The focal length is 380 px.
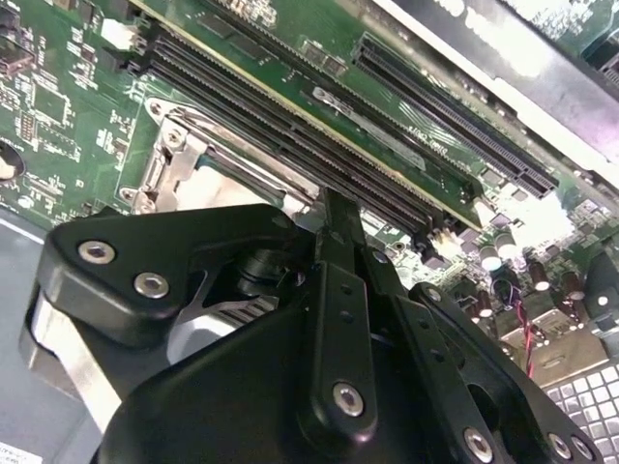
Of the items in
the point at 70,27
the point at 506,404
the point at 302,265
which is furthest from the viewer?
the point at 70,27

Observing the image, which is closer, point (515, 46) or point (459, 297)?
point (515, 46)

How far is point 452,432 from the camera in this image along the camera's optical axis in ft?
0.213

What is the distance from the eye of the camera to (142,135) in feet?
0.576

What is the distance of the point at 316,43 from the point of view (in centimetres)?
13.7

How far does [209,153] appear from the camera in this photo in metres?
0.170

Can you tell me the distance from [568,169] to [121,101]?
0.168 meters

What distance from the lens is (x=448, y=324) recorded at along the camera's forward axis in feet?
0.355

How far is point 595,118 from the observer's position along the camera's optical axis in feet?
0.228

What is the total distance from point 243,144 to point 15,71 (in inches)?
4.17

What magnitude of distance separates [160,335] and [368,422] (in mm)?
40

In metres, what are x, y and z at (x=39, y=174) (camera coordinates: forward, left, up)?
(0.203, 0.144, 0.029)

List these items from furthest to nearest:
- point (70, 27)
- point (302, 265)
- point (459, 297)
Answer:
point (459, 297), point (70, 27), point (302, 265)

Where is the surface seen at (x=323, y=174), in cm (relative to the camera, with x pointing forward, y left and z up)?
(16.8, -0.7, 2.4)

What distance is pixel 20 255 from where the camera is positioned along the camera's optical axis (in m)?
0.217

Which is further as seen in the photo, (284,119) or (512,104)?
(284,119)

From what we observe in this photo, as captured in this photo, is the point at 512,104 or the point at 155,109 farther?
the point at 155,109

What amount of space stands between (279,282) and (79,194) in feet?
0.493

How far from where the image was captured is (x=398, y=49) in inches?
2.65

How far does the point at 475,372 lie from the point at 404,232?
84 millimetres

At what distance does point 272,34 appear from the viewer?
0.138 meters

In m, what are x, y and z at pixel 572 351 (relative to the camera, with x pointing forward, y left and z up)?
(0.171, -0.119, -0.055)

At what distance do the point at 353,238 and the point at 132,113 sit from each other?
11.4 cm
